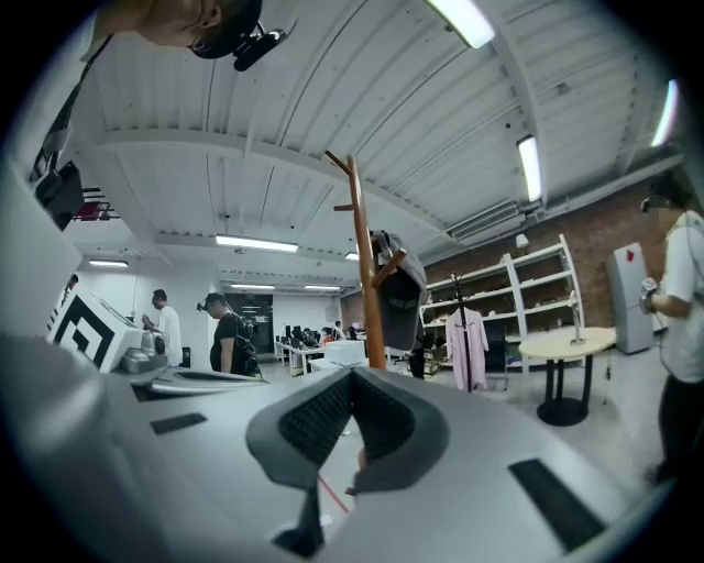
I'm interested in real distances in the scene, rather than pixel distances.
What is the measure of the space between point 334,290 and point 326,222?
258.8 centimetres

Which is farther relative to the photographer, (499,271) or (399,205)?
(499,271)

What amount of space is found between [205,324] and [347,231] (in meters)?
3.618

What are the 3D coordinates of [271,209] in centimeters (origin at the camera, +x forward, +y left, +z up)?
(207.5, 114.4, 101.9)

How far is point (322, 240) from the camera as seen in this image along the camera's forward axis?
3074mm

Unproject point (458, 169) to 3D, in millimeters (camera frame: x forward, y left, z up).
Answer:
(1601, -1281, 1376)

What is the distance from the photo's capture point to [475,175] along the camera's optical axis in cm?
164.5

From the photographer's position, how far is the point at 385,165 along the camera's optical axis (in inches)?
62.74

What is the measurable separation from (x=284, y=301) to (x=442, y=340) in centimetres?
399.5

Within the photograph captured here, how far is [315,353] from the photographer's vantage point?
10.585ft

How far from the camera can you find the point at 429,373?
283.7 cm

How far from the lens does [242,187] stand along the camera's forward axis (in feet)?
4.832

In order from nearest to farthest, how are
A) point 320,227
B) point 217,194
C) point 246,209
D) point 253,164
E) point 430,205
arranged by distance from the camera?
point 253,164 < point 217,194 < point 246,209 < point 430,205 < point 320,227

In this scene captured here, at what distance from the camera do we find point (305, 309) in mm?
4464

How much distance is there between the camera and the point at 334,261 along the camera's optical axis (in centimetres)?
365.1

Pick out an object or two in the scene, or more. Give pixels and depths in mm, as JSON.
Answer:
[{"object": "pole", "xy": [363, 252], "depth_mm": 342}]

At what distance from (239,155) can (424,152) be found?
1788mm

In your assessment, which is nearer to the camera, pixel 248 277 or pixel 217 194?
pixel 217 194
